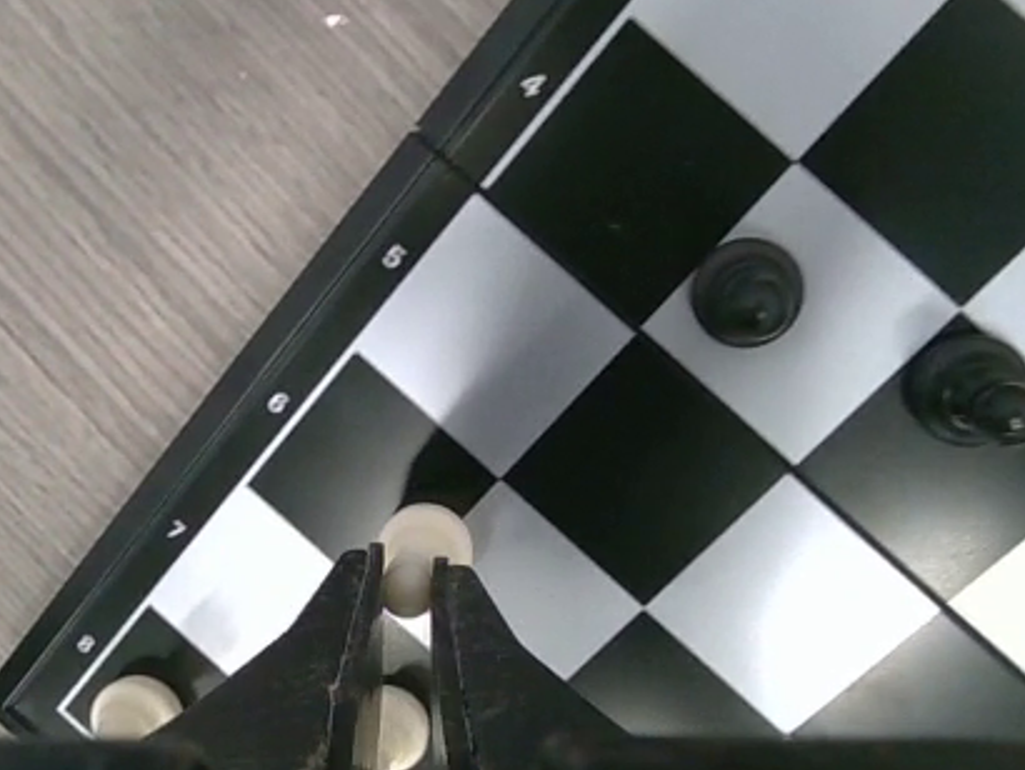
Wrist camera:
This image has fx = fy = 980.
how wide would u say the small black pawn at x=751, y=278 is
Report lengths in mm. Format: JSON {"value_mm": 15}
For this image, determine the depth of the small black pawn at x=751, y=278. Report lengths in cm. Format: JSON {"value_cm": 13.4}
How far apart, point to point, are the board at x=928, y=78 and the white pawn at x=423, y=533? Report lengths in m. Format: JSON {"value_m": 0.096}
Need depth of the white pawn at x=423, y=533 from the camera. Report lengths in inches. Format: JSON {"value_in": 6.2}
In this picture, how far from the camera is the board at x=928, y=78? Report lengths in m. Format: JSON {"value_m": 0.131}
